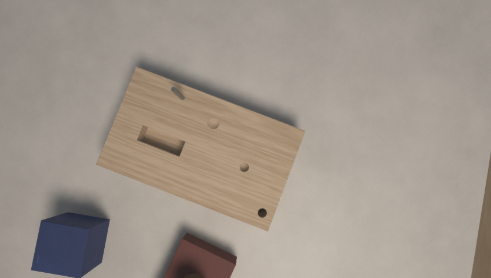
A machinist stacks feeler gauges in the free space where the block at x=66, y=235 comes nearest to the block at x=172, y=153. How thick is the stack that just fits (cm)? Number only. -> 6
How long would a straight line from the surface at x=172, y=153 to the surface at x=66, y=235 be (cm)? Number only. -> 13
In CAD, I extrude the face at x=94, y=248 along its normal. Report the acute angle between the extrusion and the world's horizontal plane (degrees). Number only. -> 0
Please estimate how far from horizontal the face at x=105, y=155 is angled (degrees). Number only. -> 0
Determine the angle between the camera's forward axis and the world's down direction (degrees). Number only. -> 3
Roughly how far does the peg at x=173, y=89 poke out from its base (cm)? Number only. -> 4
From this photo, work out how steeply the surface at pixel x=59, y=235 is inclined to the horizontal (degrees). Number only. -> 0
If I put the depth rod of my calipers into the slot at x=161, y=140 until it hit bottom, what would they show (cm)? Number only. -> 2
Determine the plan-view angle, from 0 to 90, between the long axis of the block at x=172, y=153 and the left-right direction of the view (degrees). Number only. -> 21
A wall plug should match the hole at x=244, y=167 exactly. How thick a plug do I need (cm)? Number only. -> 1
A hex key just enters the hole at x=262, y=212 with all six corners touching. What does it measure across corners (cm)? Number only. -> 1
